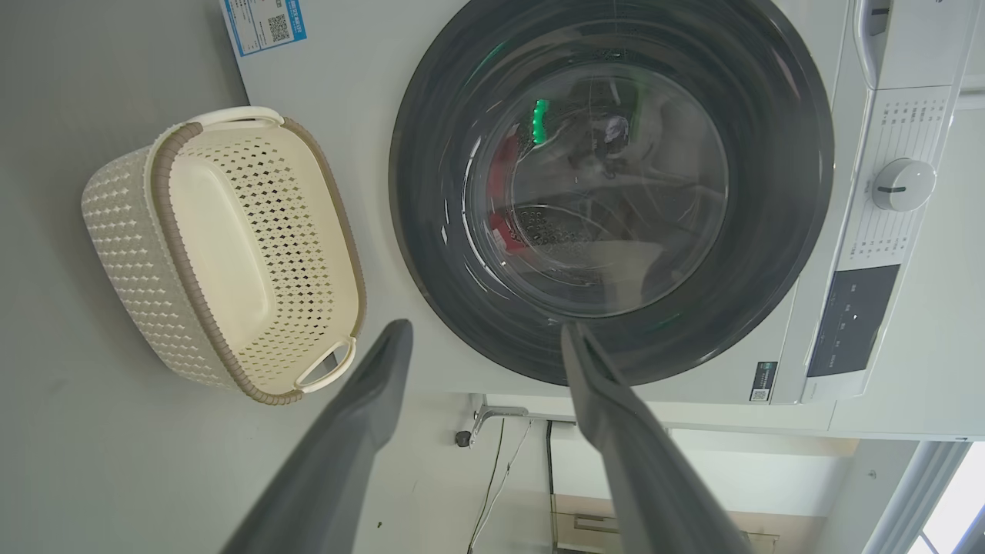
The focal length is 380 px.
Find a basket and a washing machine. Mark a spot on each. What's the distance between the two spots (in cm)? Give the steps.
Basket: at (213, 214), depth ~ 43.4 cm
Washing machine: at (637, 168), depth ~ 46.8 cm
Difference across the image ~ 51.4 cm
Depth difference = 46.8 - 43.4 = 3.4 cm
Total distance = sqrt(difference across the image**2 + depth difference**2) = sqrt(51.4**2 + 3.4**2) = 51.5 cm
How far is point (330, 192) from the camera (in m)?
0.480
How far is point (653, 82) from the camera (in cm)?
41.5
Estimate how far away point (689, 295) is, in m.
0.466
